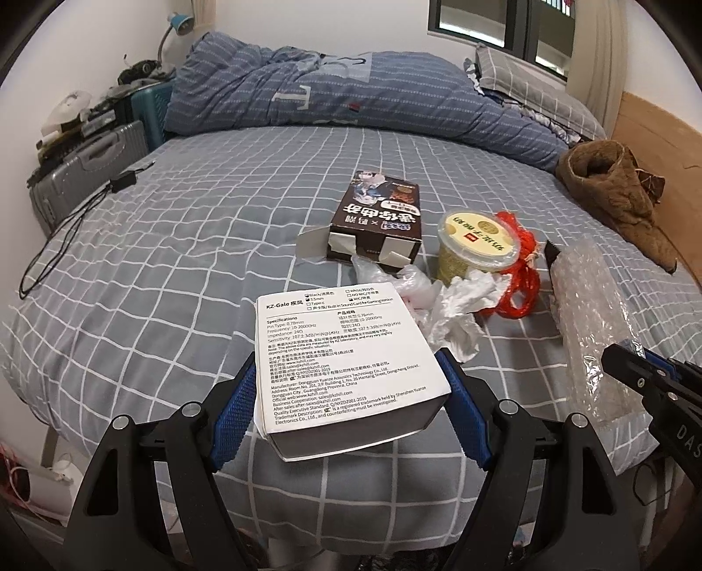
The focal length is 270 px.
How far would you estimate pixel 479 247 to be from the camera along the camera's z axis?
21.9 cm

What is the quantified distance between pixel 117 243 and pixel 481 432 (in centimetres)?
45.9

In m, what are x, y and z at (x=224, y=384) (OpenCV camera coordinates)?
(-0.045, 0.034, 0.086)

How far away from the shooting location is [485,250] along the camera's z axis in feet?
0.712

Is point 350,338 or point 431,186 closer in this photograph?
point 350,338

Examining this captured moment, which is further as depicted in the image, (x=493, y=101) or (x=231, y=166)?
(x=493, y=101)

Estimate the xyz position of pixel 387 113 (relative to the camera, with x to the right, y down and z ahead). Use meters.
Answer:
(0.120, -0.542, 0.703)

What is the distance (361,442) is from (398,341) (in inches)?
1.80

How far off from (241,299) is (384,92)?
0.769 metres

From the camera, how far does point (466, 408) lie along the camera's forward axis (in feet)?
0.254

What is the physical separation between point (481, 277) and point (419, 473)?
0.509 feet

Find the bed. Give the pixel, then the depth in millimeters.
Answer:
(175,272), 252 millimeters

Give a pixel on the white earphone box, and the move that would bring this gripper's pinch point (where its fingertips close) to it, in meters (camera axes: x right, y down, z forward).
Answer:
(346, 351), offset (-0.001, -0.010, -0.028)

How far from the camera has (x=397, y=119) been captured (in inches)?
28.27

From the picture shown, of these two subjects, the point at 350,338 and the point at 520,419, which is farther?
the point at 350,338

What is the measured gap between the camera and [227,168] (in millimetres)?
489

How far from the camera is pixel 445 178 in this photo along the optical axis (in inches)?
20.14

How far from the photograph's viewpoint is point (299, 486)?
5.46 inches

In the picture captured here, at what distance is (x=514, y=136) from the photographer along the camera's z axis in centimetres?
67.5
